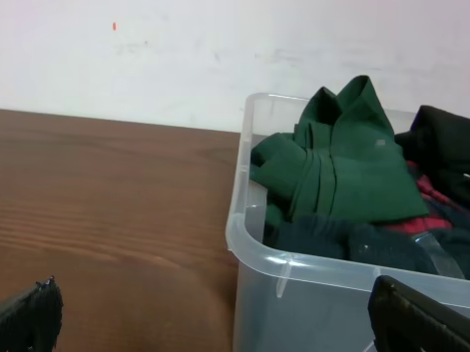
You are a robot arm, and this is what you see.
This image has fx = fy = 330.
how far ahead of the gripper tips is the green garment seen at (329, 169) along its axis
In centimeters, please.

16.5 cm or so.

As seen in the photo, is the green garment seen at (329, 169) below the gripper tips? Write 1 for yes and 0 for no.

0.

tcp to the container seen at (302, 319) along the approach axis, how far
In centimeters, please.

Approximately 6.4 cm.

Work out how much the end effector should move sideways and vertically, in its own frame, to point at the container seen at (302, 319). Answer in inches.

In gripper coordinates, pointing the fingers straight at the container seen at (302, 319) calls for a shift of 2.2 in to the right and 3.4 in down.

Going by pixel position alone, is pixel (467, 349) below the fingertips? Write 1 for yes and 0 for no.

1.

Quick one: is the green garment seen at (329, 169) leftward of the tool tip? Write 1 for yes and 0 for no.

0

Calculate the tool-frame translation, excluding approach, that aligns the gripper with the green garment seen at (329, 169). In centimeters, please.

It's 9.7 cm to the right and 3.3 cm down.

